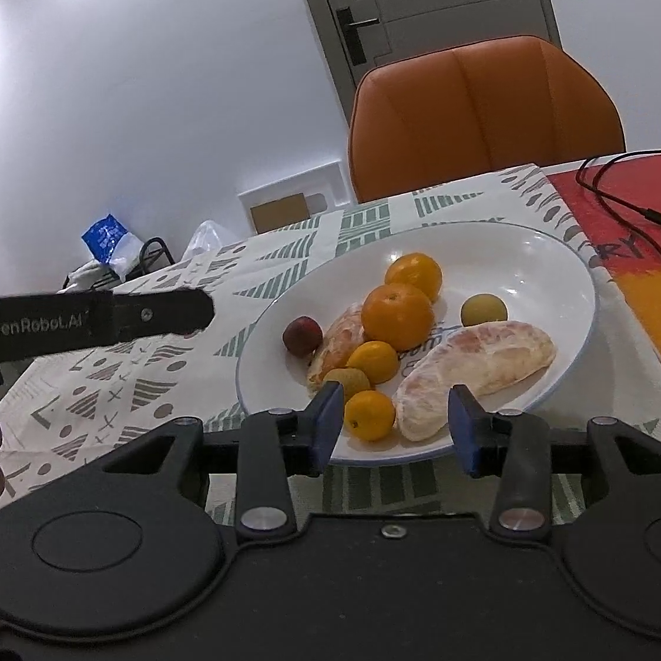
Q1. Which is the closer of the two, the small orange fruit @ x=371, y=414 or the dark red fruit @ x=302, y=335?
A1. The small orange fruit

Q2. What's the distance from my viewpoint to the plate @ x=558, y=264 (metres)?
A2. 0.239 metres

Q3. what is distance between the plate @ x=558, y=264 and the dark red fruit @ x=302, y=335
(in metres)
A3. 0.156 metres

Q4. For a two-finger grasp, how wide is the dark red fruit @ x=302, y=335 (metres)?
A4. 0.023 metres

